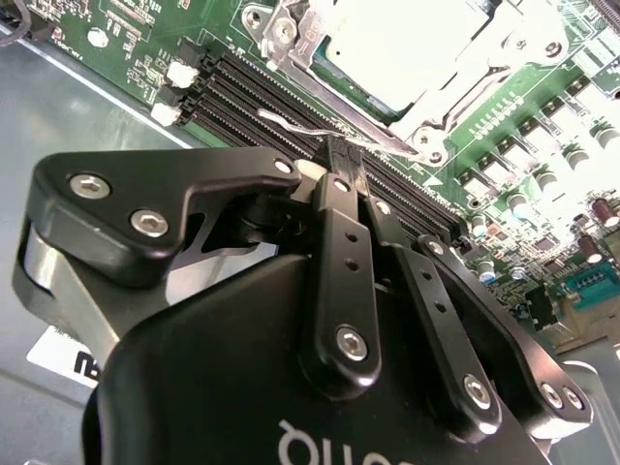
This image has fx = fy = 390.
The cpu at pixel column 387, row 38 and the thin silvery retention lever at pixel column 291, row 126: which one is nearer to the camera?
That would be the cpu.
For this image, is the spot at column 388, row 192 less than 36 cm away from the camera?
yes
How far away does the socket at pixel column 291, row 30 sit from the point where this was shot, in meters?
About 0.143 m from the camera.
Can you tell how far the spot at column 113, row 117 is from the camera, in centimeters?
Around 16.8 cm.
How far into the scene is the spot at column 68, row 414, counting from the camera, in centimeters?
Close to 9.9 cm.
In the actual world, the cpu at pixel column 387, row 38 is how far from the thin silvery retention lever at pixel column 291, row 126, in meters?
It comes to 0.055 m.
